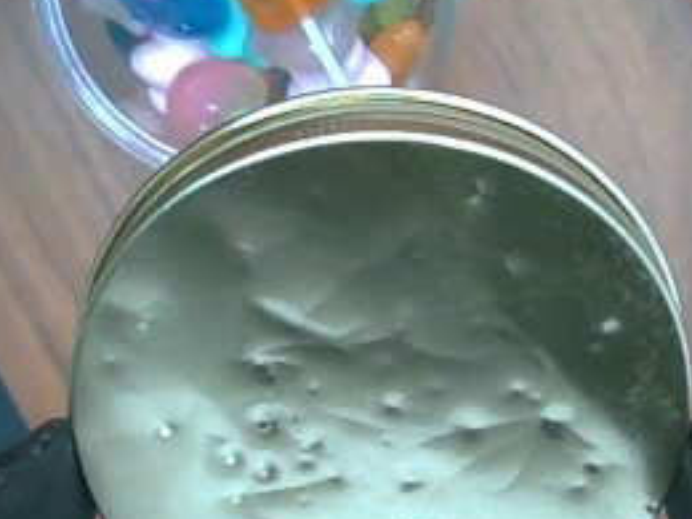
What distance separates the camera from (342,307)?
13.0 centimetres

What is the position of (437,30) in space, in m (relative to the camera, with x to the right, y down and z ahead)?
(0.021, -0.052, 0.244)

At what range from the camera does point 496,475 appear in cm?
13.9

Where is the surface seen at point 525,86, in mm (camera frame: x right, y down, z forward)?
(46, -44, 269)

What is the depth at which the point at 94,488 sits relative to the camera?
14.2 centimetres

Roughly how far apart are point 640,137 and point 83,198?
14.7 centimetres

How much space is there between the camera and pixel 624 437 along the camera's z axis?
0.446 feet

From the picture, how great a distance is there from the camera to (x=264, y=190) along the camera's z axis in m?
0.124

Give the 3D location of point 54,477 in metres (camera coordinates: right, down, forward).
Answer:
(-0.036, 0.027, 0.129)

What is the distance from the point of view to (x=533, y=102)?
0.270 metres

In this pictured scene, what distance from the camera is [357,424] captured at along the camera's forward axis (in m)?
0.137

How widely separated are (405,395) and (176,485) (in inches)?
1.32

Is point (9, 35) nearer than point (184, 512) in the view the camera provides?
No

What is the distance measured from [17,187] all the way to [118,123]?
0.227 feet

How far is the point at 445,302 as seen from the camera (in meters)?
0.129

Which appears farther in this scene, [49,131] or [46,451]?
[49,131]

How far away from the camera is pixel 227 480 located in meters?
0.140

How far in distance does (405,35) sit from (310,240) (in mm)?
115

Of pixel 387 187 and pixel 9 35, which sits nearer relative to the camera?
pixel 387 187

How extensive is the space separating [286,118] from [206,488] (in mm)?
51

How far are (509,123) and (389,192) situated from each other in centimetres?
1.8
